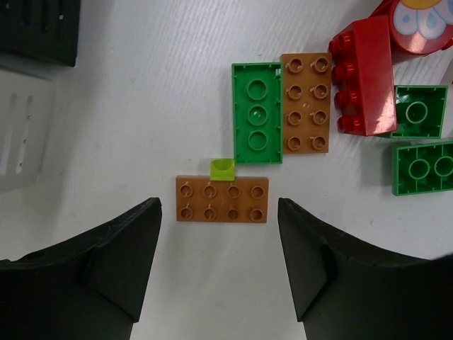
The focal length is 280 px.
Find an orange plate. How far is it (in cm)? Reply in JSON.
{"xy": [222, 199], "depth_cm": 19.1}
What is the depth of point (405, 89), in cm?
16.4
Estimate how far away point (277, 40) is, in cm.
17.8
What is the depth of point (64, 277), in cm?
6.4
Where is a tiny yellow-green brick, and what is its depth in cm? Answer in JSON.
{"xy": [224, 168], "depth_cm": 18.3}
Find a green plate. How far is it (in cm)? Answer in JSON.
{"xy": [257, 113], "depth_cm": 17.9}
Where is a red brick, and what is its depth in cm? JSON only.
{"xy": [366, 74], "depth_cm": 15.3}
